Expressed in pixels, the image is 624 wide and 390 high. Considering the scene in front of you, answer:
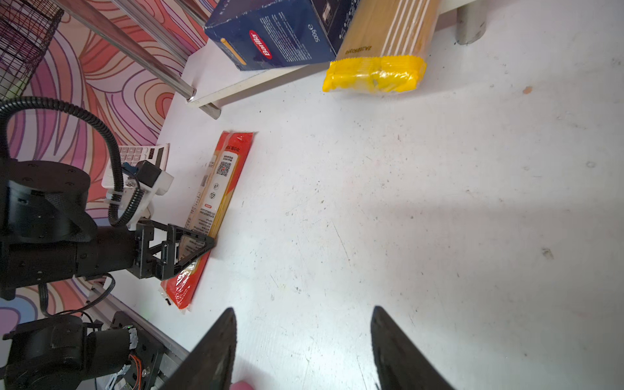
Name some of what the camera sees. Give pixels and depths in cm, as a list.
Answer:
- red-ended spaghetti bag [219,182]: 36.8 cm

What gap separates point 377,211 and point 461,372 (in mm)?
137

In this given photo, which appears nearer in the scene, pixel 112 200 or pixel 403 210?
pixel 403 210

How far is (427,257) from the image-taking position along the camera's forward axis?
20.0 centimetres

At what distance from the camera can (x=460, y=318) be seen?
17.5cm

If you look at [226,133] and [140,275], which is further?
[226,133]

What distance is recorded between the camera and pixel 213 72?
1.404ft

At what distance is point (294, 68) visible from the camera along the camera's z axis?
0.306 m

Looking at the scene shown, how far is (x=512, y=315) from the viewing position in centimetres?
16.1

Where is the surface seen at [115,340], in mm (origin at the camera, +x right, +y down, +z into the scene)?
(-308, 230, 365)

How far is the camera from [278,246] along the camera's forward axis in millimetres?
294

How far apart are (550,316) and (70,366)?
54.1cm

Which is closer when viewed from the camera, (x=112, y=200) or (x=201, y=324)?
(x=112, y=200)

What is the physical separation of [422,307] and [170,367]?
0.372 m

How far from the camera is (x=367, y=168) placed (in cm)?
26.0

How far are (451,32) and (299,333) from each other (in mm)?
368

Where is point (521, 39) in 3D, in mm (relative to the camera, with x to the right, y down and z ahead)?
(216, -141, 213)

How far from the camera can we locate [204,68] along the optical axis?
0.461 m
